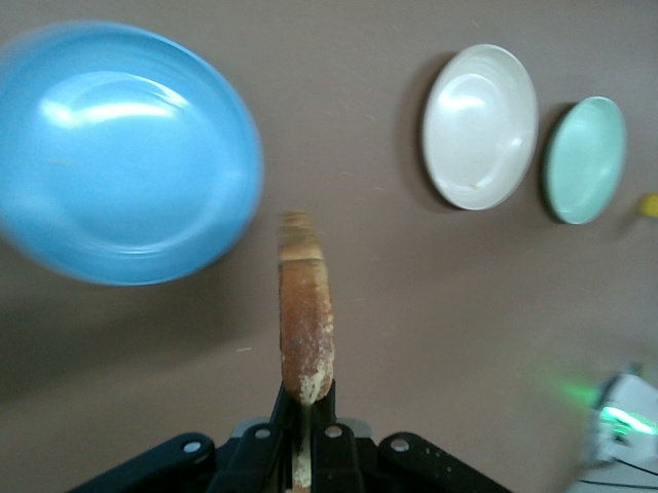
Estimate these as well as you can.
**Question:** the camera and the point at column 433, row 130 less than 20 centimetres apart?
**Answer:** no

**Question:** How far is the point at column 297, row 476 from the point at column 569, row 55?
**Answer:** approx. 68.9 centimetres

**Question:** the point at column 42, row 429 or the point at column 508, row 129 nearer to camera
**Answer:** the point at column 42, row 429

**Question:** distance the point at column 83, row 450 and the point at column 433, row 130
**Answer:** approx. 50.4 centimetres

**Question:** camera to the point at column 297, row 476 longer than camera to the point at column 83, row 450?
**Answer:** no

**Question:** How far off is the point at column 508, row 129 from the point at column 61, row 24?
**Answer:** approx. 51.6 centimetres

